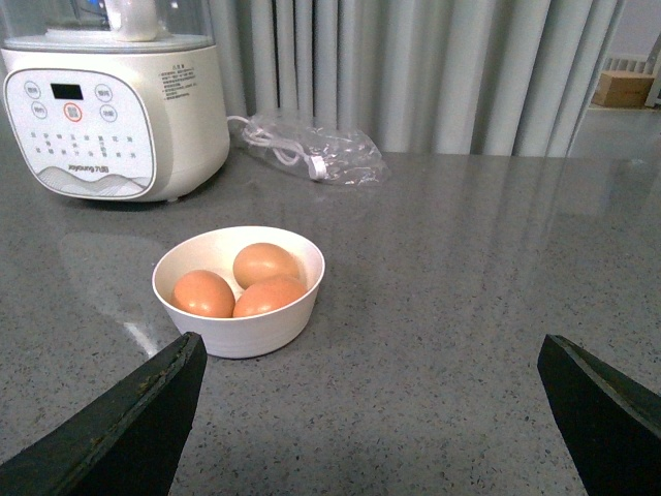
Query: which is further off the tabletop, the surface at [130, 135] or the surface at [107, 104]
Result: the surface at [107, 104]
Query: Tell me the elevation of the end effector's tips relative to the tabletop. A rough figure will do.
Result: 13 centimeters
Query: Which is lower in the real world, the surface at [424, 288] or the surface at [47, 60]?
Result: the surface at [424, 288]
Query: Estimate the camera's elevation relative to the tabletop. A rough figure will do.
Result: 20 centimeters
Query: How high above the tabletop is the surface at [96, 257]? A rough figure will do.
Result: 0 centimeters
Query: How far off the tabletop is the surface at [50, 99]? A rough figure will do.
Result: 13 centimeters
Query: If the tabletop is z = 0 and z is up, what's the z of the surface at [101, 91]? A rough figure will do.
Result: 14 centimeters
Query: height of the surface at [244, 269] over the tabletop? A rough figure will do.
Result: 3 centimeters
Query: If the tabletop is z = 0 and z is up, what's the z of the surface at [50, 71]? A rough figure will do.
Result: 15 centimeters
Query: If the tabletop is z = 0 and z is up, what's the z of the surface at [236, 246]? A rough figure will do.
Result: 4 centimeters
